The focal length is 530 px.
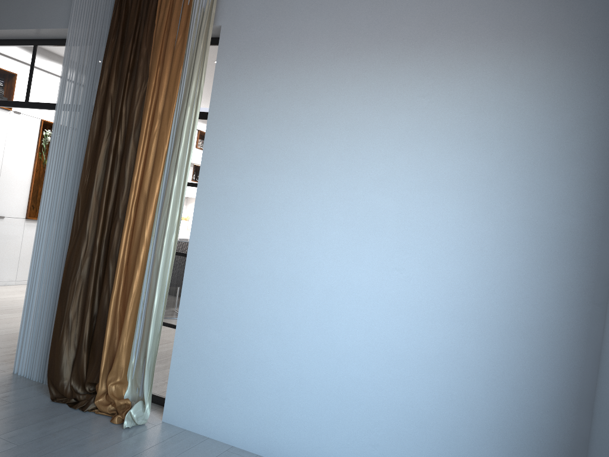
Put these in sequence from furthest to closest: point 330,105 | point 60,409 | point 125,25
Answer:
1. point 125,25
2. point 60,409
3. point 330,105

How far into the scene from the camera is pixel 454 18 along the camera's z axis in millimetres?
2976

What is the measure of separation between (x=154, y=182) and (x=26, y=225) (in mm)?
4974

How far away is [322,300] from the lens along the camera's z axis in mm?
3158

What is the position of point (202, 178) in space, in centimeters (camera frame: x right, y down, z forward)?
(-69, -24, 356)

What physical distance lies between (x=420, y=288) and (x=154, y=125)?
2083 millimetres

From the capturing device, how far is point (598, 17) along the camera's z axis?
269 centimetres

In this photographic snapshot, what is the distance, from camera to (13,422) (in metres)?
3.20

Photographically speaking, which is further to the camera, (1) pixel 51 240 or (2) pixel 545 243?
(1) pixel 51 240

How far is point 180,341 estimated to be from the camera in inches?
139

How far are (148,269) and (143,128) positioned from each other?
973mm

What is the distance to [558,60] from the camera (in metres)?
2.75

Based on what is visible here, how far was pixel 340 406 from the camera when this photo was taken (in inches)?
121

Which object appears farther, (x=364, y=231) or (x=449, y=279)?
(x=364, y=231)

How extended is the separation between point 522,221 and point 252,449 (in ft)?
6.88

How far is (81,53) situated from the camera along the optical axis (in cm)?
402

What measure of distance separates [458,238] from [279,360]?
1.31 m

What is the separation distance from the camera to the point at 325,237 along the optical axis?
3.18 m

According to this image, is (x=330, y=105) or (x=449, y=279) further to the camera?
(x=330, y=105)

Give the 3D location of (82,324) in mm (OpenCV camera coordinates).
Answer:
(-1522, 755, 3621)

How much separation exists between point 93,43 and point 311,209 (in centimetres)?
220

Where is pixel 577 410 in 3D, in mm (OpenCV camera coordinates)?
(1343, 966, 2596)

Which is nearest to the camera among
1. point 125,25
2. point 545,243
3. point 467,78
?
point 545,243
